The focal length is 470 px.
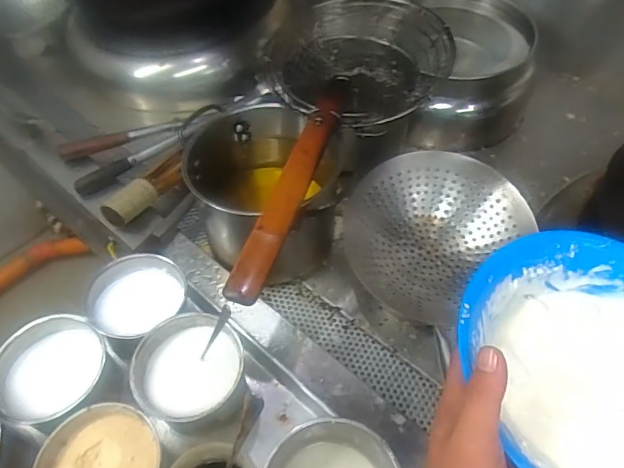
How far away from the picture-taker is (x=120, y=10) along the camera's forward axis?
42.63 inches

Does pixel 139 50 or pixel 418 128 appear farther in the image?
pixel 139 50

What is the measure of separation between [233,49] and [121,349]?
784mm

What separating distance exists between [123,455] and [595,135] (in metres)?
1.069

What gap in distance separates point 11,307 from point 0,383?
134.5cm

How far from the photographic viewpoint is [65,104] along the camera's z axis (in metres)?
1.191

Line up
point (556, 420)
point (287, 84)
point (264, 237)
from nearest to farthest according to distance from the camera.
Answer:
point (556, 420)
point (264, 237)
point (287, 84)

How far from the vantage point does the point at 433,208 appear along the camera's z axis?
805 mm

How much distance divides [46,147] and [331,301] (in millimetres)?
679

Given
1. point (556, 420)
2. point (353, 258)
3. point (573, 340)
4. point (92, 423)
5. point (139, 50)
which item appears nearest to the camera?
point (556, 420)

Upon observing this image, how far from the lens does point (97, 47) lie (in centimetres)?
104.9

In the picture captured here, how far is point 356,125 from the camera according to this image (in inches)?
29.86

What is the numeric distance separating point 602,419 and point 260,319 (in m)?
0.453

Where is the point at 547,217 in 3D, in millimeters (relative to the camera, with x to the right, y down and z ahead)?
(394, -28, 784)

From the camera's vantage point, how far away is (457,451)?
0.930 feet

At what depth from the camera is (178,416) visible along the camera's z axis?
1.643 feet

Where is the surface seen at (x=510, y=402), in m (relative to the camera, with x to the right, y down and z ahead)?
(0.148, 0.125, 0.349)

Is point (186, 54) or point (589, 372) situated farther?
point (186, 54)

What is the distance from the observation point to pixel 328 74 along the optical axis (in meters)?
0.839

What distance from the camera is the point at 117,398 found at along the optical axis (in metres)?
0.583

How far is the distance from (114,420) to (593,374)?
455 mm

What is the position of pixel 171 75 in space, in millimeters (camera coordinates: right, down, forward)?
(-333, -375, 1099)

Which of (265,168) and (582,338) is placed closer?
(582,338)
